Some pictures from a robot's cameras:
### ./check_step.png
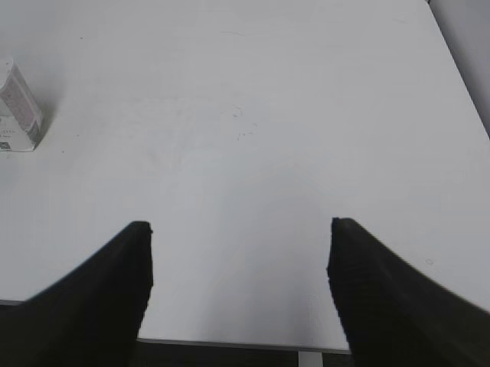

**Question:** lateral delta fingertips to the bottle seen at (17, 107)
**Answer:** 22.9 cm to the left

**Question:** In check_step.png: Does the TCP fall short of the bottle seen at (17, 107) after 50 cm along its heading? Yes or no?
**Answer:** no

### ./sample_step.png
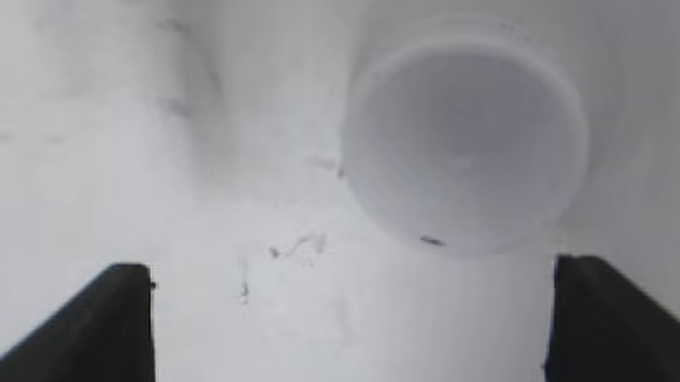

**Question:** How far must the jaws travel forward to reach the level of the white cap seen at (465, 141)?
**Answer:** 1.7 cm

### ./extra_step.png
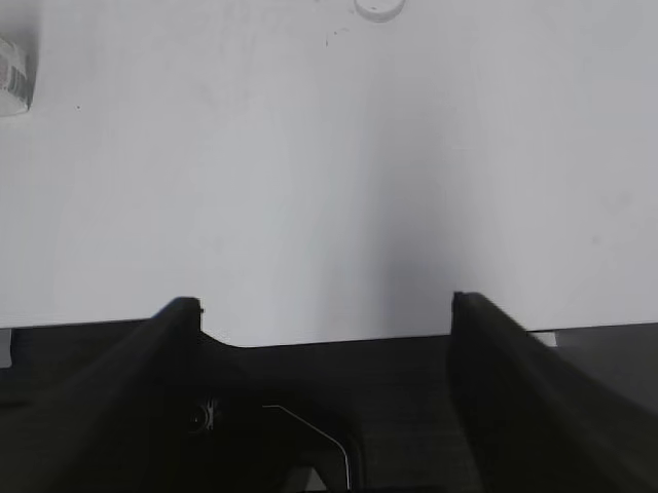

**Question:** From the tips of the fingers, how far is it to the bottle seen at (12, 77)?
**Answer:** 37.4 cm

